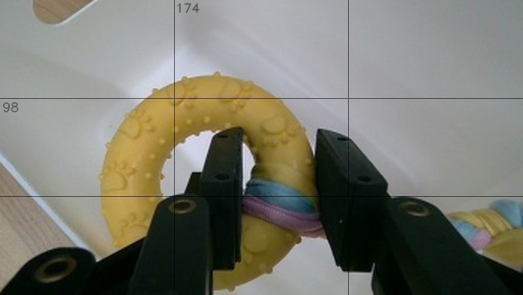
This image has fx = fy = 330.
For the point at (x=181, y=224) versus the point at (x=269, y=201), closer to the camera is the point at (x=181, y=224).
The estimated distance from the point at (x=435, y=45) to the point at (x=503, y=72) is 4 cm.
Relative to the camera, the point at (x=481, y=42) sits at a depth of 16 cm.
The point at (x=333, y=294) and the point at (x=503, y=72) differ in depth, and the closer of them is the point at (x=503, y=72).
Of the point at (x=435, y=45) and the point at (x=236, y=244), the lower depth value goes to the point at (x=236, y=244).
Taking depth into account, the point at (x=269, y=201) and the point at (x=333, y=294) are 17 cm apart.
